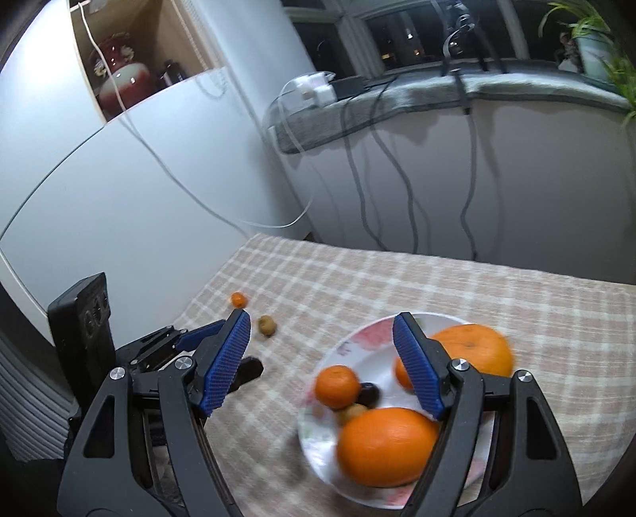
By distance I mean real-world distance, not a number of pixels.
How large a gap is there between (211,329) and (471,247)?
1.614 feet

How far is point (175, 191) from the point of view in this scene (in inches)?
16.31

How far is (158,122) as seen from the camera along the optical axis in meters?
0.354

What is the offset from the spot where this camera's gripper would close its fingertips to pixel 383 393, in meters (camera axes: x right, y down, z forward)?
(0.058, 0.097, 0.068)

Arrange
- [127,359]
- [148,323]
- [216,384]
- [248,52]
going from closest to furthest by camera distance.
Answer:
[216,384], [127,359], [148,323], [248,52]

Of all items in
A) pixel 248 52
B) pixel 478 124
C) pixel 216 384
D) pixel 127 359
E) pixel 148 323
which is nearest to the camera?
pixel 216 384

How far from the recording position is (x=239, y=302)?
0.373 m

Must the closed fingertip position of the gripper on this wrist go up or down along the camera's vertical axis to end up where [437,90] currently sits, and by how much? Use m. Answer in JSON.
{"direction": "up", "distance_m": 0.279}

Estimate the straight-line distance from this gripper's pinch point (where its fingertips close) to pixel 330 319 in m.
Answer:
0.176

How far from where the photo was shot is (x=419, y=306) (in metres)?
0.258

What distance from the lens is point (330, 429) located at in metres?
0.175

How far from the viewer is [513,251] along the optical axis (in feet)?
1.254

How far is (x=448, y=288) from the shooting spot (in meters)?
0.258

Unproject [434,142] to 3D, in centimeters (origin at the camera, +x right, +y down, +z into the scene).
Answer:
(19.2, -18.2, 35.2)

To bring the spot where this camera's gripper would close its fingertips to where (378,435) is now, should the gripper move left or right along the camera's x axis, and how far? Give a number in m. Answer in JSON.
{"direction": "right", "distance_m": 0.036}

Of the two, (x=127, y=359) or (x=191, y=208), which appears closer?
(x=127, y=359)

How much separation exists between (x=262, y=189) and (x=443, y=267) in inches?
17.95

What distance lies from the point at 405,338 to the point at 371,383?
125 millimetres

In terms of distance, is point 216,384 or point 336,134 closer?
point 216,384

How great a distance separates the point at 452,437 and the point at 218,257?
1.751 feet

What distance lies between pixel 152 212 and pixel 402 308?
45.2 cm

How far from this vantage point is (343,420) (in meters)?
0.169

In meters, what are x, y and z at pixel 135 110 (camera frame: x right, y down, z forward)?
(-0.354, -0.269, 0.309)

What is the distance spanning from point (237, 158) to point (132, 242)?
0.295m

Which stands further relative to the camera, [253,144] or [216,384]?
[253,144]

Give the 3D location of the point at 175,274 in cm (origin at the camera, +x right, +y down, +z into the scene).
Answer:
(-29.2, 4.7, 43.4)

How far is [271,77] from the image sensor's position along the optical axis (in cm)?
52.3
